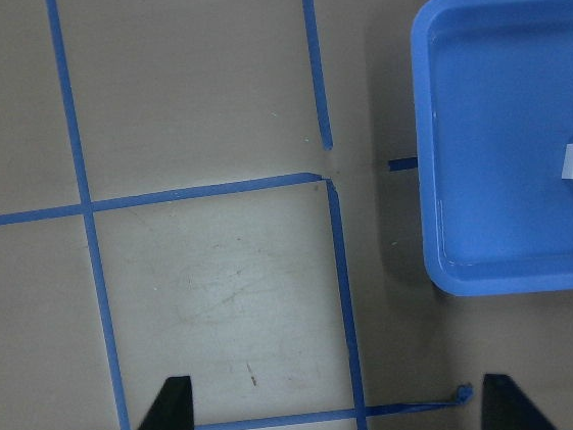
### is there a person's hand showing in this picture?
no, there isn't

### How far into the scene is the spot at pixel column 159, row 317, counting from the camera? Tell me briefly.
About 18.9 in from the camera.

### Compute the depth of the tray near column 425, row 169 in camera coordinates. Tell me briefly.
16.2 in from the camera.

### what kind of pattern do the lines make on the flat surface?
a grid of blue lines

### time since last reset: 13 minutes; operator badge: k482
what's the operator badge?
the operator badge is k482.

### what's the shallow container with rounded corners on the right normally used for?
it's normally used for holding or carrying small items.

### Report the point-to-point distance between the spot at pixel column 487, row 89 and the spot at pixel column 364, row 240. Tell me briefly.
Best guess: 7.1 in.

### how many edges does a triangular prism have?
nine edges

